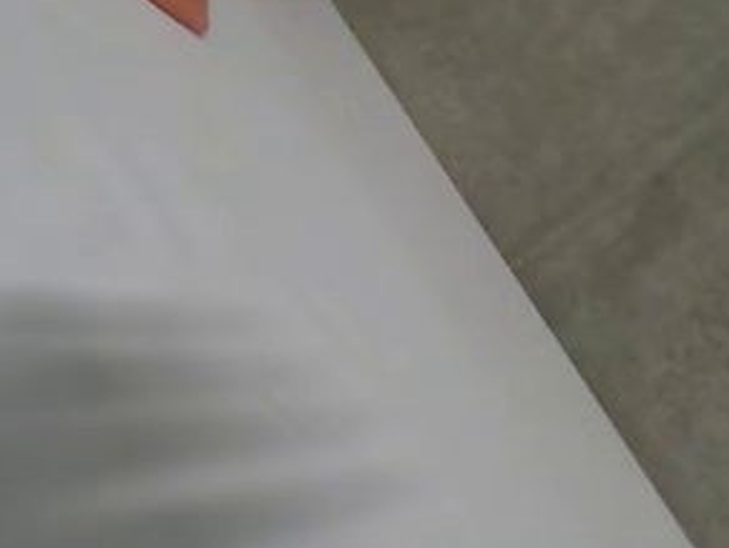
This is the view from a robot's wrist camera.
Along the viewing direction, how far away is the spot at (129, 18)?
about 0.419 m

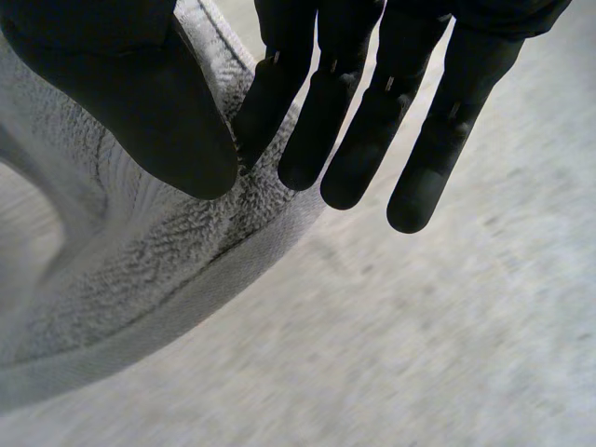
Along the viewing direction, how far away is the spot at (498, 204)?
about 0.623 m

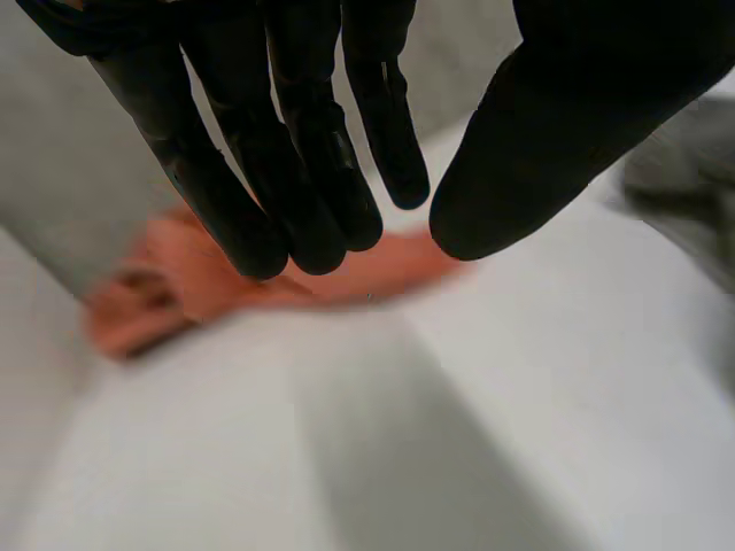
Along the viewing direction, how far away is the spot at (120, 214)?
about 0.588 m

